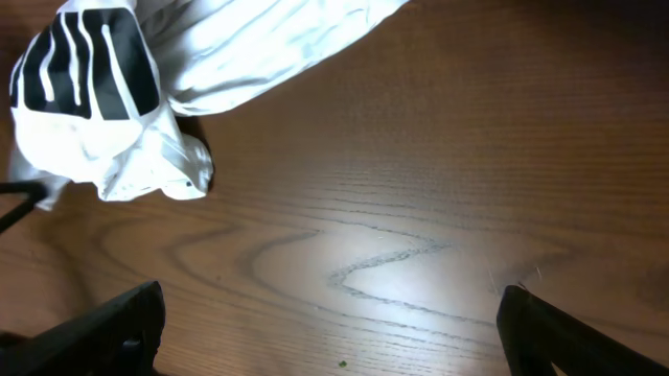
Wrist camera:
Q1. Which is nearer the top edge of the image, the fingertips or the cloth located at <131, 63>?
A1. The cloth located at <131, 63> is nearer the top of the image than the fingertips.

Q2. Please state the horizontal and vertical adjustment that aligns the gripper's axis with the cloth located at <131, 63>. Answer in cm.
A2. It's 15.4 centimeters to the left and 5.0 centimeters up in the gripper's frame.

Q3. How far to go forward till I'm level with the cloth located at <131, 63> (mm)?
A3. I'd say 199 millimeters.

